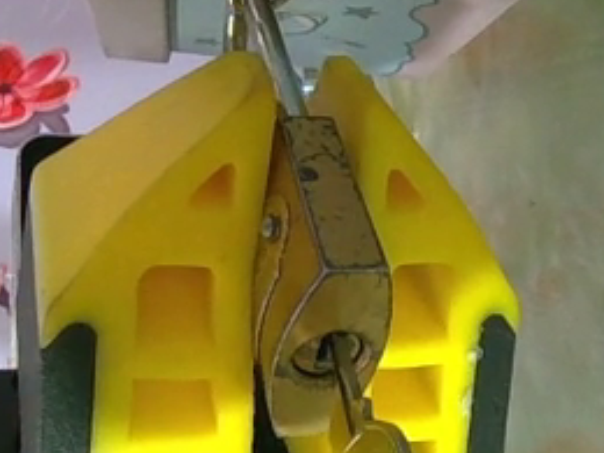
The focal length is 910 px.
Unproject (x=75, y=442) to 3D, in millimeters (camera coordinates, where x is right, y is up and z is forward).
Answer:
(-26, -25, 105)

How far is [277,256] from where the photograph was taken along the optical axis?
0.101 meters

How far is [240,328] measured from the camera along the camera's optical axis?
0.109 meters

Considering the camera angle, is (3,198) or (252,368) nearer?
(252,368)

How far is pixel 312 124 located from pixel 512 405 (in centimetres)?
18.1

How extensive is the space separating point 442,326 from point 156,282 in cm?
3.8

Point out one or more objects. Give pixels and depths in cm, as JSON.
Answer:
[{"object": "padlock", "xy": [326, 247], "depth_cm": 9.3}]

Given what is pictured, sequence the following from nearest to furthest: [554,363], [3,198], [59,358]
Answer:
[59,358]
[554,363]
[3,198]

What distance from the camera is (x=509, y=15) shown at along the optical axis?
0.226 metres

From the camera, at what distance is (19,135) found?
75.3 centimetres

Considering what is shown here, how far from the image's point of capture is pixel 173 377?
10.7cm

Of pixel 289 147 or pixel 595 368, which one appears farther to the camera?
pixel 595 368

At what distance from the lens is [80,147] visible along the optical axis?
4.70 inches

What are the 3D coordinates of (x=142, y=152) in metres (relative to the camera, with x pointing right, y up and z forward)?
(-0.019, 0.009, 0.108)

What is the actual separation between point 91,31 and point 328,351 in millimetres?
703

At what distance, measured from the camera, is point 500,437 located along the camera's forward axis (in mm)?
125

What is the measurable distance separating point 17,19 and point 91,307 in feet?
2.314

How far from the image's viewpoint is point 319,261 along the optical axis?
0.092m
